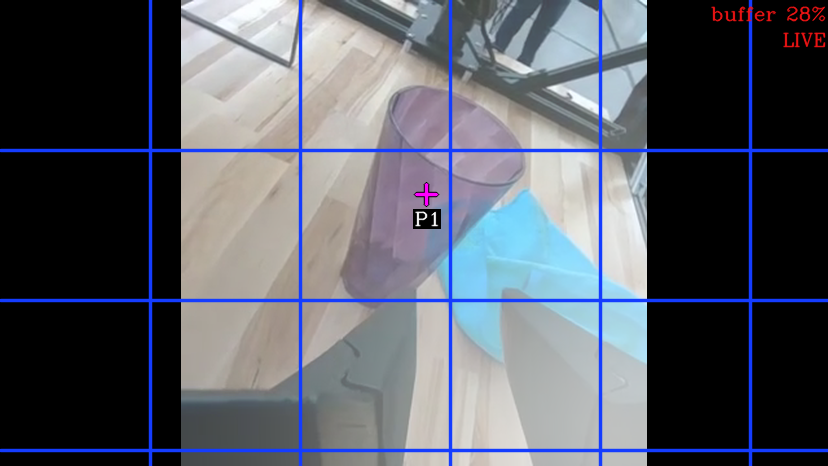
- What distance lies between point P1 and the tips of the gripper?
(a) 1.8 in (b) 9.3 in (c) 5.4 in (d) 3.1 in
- c
